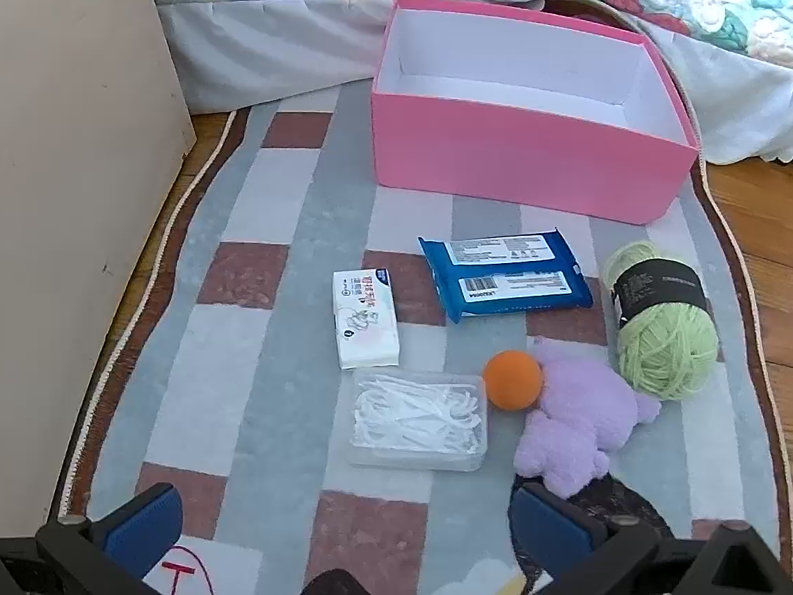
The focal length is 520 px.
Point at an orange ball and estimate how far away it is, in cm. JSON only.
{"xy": [513, 376], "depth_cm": 33.6}
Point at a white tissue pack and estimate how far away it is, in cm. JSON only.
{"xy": [366, 332], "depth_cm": 36.5}
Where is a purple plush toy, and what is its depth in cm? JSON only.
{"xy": [587, 410], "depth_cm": 32.6}
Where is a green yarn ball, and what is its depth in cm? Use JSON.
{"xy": [668, 348], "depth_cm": 29.8}
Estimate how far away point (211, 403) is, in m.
0.369
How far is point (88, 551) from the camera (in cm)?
8.0
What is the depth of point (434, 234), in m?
0.434
